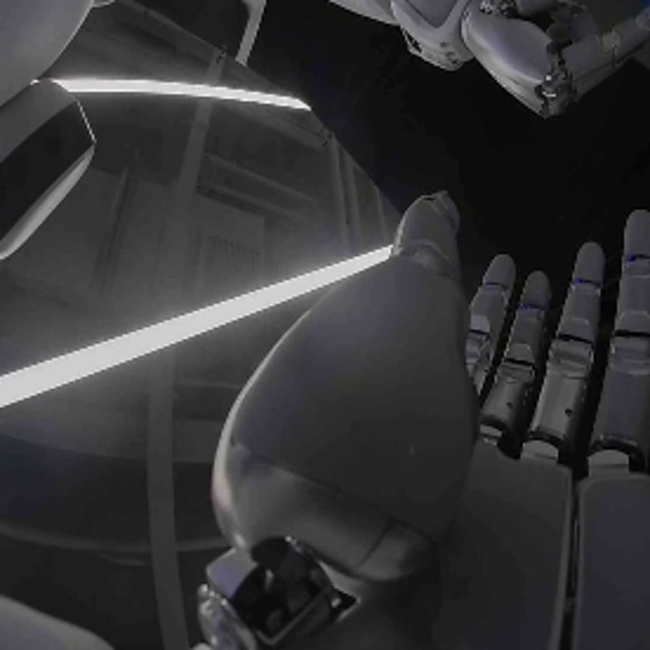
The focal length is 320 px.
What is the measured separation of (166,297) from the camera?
240.5 centimetres

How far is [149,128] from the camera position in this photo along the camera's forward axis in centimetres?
247.7

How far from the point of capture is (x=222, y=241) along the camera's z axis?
8.578 feet

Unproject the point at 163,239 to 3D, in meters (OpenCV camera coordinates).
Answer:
(-1.331, -0.496, 2.436)

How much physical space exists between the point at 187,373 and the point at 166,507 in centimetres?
82.5

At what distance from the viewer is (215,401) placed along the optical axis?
96.99 inches

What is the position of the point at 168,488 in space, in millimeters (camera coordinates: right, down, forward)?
(-1175, 983, 2193)

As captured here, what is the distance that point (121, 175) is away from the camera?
2400 millimetres

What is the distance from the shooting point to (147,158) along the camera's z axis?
8.106 ft

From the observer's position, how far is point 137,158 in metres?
2.434

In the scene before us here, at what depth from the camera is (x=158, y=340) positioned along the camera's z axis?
158.6 centimetres

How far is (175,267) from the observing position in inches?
96.68

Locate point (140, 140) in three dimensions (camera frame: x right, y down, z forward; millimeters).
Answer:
(-1716, -1191, 2445)
